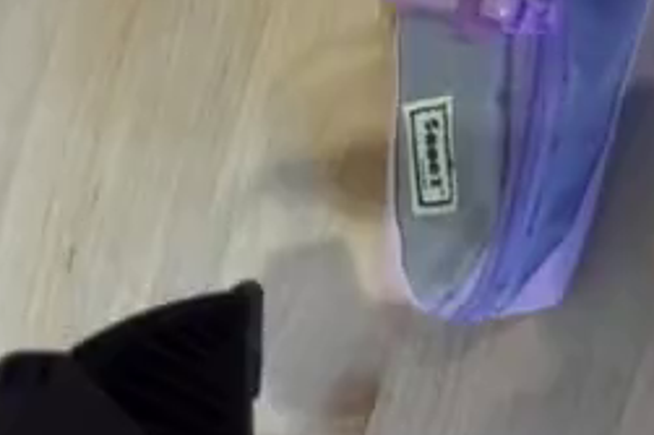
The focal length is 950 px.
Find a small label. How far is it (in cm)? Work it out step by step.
Pixel: (431, 121)
Edge pixels: (428, 100), (434, 215)
Span in pixels = √((434 - 428)² + (215 - 100)²) = 115 px
True span ≈ 3.9 cm
Depth = focal length · true span / span in pixels = 950 · 3.9 / 115 = 32.2 cm
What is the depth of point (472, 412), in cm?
38.1
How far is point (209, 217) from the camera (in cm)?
40.5
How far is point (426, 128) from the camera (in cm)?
32.5
